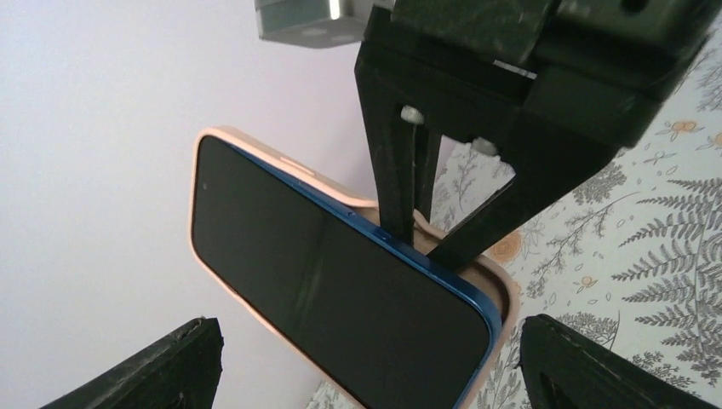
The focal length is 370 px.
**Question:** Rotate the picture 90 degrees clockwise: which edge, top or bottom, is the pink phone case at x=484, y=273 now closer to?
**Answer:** bottom

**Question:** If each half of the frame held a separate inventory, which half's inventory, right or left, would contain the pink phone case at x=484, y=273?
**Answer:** right

